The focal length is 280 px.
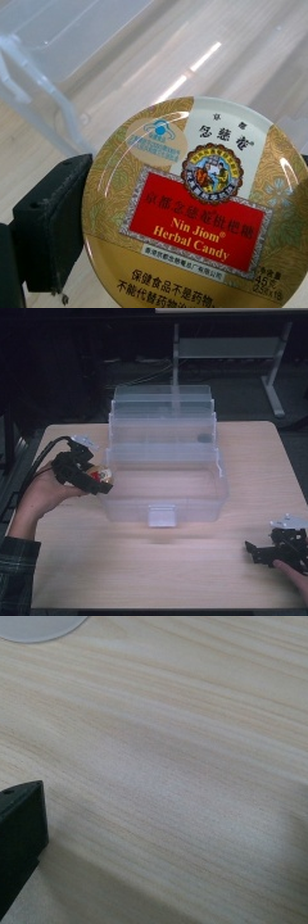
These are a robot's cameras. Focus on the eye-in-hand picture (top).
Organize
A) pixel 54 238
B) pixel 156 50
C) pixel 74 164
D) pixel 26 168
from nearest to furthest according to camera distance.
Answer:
pixel 54 238, pixel 74 164, pixel 26 168, pixel 156 50

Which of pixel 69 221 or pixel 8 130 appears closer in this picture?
pixel 69 221

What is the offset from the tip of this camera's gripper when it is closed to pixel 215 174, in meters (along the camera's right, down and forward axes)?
(0.001, -0.002, -0.035)

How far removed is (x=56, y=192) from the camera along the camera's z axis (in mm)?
73

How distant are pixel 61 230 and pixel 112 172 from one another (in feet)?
0.07

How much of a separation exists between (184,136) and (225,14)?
0.27 metres

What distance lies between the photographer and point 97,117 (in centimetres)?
25.9

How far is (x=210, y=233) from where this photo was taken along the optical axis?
0.251ft

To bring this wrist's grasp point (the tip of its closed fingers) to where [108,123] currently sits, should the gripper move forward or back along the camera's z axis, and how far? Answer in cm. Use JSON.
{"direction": "forward", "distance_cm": 14.5}

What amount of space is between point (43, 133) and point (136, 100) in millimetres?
90

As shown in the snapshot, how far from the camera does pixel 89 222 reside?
3.12 inches

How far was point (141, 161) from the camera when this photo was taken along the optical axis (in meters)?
0.08

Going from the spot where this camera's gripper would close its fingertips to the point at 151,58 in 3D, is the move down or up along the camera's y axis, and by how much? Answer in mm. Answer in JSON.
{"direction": "up", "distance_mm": 103}

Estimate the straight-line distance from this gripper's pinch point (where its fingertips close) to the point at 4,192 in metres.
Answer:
0.19

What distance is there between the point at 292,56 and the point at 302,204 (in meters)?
0.25

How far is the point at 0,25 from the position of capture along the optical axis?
0.29 meters

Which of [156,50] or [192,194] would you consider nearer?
[192,194]

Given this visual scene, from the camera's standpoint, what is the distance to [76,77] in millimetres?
272

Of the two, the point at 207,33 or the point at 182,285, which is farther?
the point at 207,33

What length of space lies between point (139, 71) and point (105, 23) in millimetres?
65

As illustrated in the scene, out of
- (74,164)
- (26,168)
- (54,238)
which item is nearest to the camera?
(54,238)

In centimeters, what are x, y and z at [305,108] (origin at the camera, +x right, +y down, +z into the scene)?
(14.8, -4.4, 26.1)

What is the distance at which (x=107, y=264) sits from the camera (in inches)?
3.07

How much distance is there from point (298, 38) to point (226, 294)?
295mm

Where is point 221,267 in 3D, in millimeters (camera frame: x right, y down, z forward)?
(19, 31, 76)

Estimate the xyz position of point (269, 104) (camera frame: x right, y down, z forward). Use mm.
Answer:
(111, -48, 263)

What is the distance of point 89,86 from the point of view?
0.881 ft
